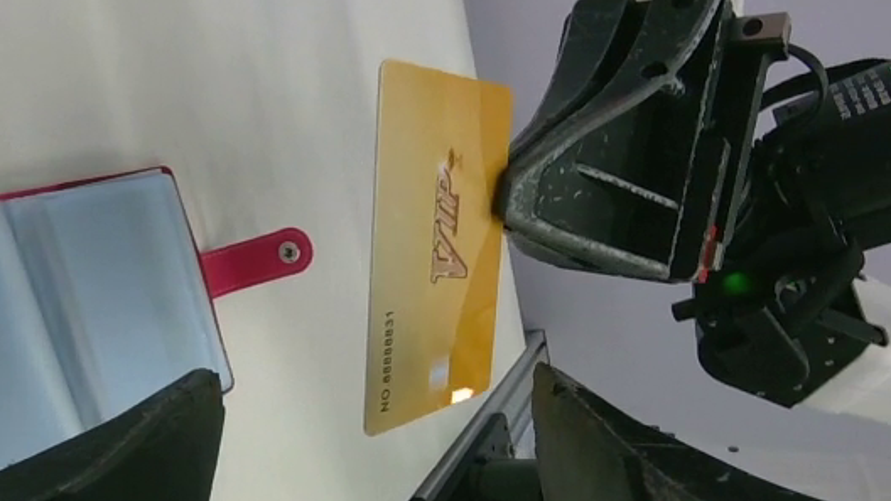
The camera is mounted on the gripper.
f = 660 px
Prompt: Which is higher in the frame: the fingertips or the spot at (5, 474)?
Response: the fingertips

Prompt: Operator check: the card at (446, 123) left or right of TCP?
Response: right

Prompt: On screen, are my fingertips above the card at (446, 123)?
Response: no

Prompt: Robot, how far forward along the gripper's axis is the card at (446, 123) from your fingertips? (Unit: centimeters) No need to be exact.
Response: 5

